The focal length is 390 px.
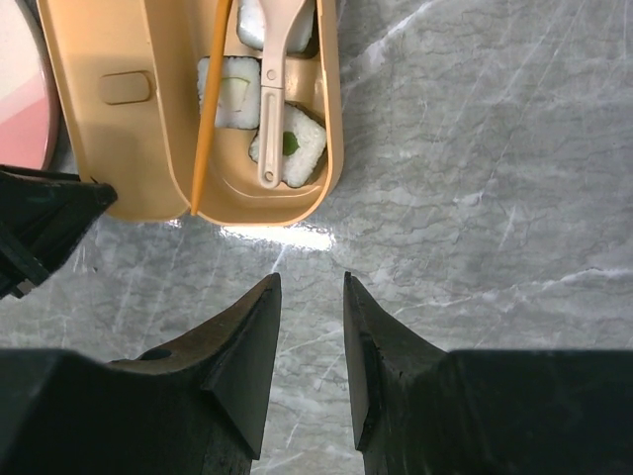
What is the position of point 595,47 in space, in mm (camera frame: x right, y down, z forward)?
(142, -98, 201)

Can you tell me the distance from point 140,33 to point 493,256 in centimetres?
26.9

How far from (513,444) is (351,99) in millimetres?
232

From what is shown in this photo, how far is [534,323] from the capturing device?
251mm

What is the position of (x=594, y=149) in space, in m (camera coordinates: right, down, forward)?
(0.151, -0.048, 0.214)

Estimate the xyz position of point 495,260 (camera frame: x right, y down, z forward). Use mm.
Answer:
(108, 16, 246)

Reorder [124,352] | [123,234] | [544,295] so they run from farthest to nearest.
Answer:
[124,352]
[123,234]
[544,295]

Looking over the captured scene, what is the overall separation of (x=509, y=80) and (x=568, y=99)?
0.033 metres

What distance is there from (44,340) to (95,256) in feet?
0.410

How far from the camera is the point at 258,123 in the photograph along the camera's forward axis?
231 mm

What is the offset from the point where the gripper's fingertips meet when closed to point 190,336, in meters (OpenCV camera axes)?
(-0.025, 0.004, -0.062)

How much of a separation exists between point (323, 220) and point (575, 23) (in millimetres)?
177

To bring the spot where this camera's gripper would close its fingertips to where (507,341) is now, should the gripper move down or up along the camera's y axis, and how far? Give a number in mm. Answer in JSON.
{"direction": "down", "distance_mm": 53}

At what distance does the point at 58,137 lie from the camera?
30.0 centimetres

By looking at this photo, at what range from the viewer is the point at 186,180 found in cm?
24.3

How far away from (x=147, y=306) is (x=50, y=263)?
0.096 meters

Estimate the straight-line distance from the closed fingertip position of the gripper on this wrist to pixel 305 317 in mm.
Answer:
150

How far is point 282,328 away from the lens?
300 mm

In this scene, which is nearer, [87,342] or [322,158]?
[322,158]

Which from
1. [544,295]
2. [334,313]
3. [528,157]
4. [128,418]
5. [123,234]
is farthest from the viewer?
[123,234]

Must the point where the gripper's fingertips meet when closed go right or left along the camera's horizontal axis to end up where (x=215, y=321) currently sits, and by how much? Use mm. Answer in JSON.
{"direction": "left", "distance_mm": 22}

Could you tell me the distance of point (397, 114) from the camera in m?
0.235

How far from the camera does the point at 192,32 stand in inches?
9.62

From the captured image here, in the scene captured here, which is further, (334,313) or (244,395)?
(334,313)

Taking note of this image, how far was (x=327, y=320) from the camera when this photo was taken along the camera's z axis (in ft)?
0.946

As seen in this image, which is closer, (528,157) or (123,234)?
(528,157)

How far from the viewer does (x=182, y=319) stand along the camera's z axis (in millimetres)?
323
